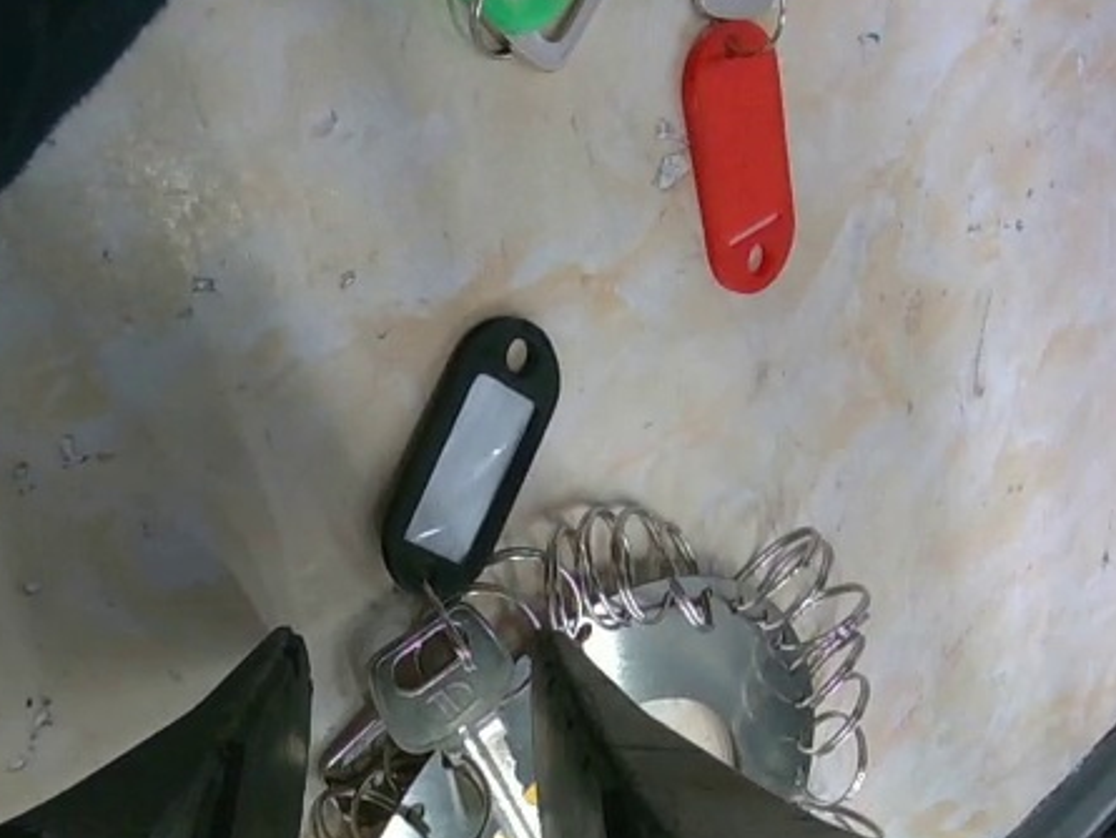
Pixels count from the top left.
<question>After spinning the image half a turn, is the red-tagged key at <731, 76> on the left-hand side?</question>
<answer>Yes.</answer>
<question>Would the red-tagged key at <731, 76> be cut away before the middle if you cropped the photo bit by bit from its left side?</question>
<answer>No.</answer>
